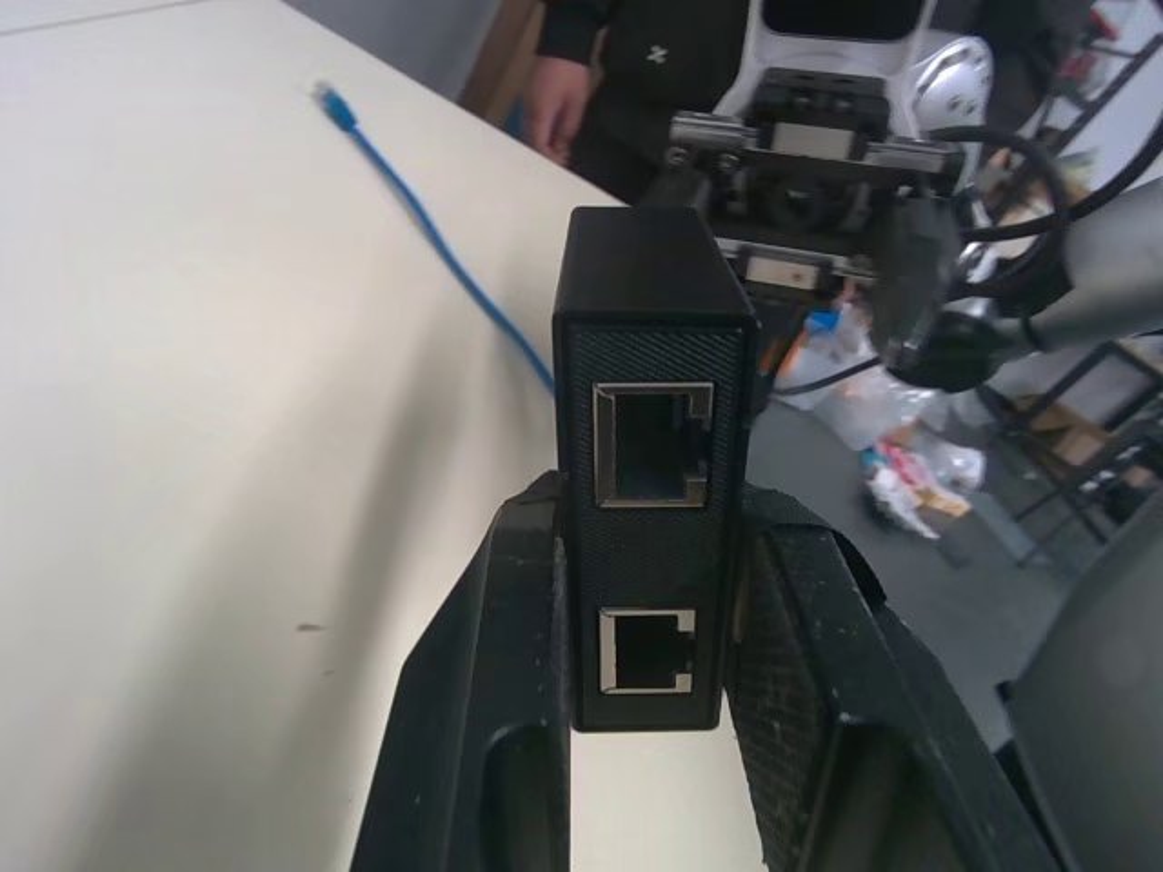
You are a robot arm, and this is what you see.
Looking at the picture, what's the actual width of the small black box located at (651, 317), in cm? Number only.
2

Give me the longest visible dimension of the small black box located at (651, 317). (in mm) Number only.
72

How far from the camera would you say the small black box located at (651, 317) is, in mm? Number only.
74

